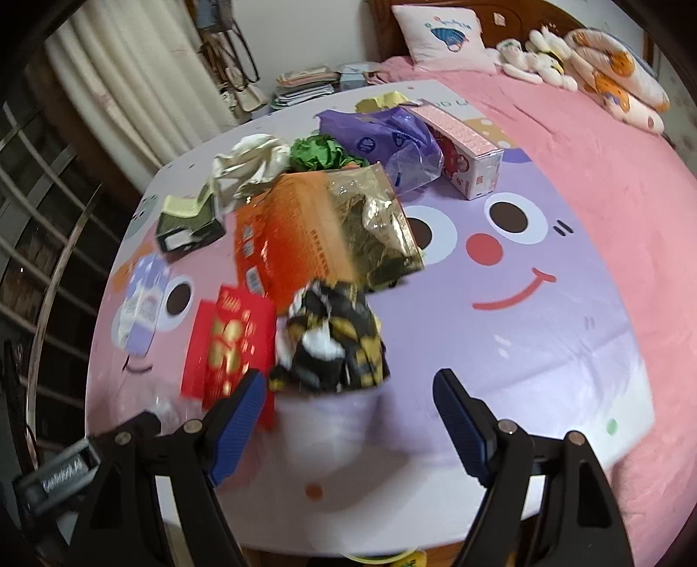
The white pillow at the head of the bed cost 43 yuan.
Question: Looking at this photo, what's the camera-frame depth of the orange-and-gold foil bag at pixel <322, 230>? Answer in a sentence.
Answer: It's roughly 7.6 in from the lens.

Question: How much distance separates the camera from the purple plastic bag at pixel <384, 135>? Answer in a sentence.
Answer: The depth is 9.3 in.

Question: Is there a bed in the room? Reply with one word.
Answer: Yes

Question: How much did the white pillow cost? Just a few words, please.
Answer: 43 yuan

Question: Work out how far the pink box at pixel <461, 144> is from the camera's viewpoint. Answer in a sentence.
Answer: It's about 7.5 in away.

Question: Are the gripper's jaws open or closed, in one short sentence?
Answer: The gripper's jaws are open.

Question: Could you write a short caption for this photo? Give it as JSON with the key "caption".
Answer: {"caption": "A robot gripper over a table with a cartoon-face design, scattered with wrappers, bags and small boxes"}

